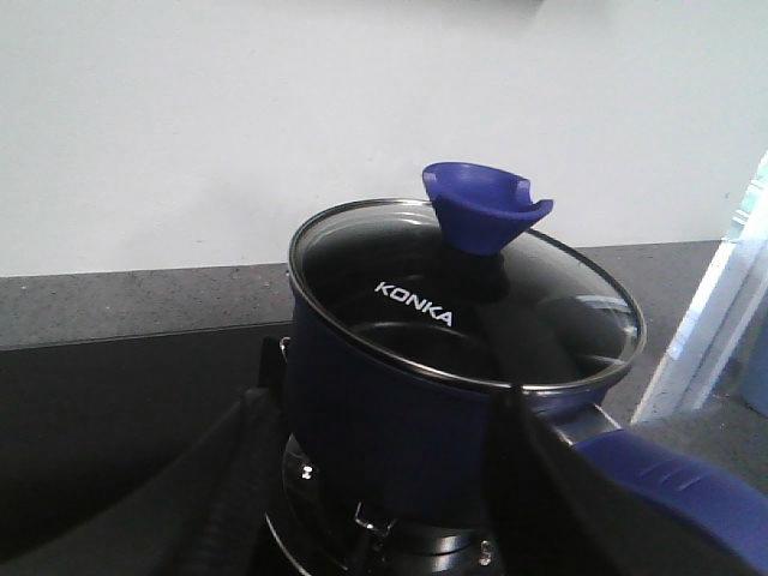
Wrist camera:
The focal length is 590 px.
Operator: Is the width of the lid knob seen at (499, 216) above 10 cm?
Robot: Nope
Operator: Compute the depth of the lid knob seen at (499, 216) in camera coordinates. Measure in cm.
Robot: 23.7 cm
